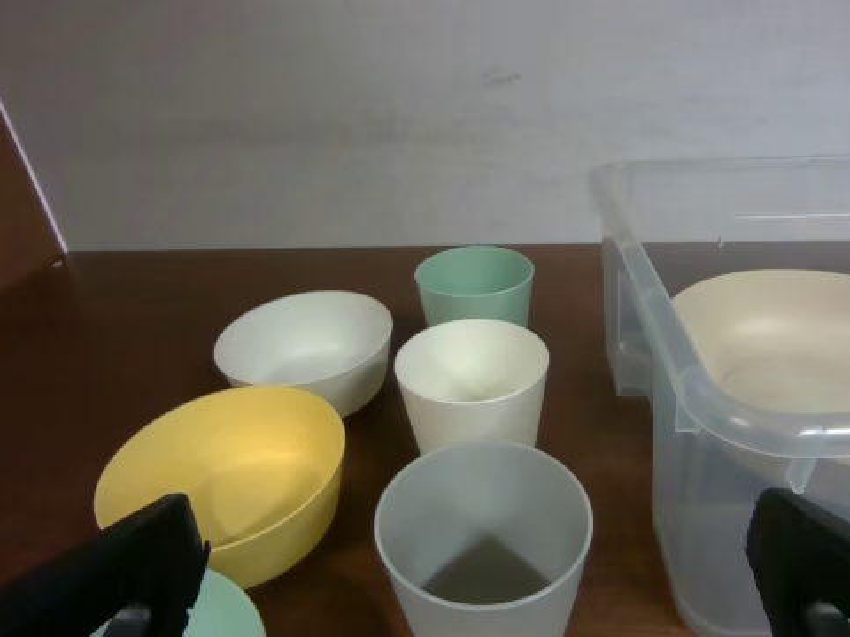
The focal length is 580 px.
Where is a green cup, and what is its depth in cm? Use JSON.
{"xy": [477, 276], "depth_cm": 41.1}
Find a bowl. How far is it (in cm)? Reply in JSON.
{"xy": [241, 450], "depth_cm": 34.3}
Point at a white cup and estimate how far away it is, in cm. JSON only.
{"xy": [470, 365], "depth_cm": 33.1}
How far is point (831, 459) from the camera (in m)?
0.177
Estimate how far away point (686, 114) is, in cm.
55.5
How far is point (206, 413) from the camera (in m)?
0.333
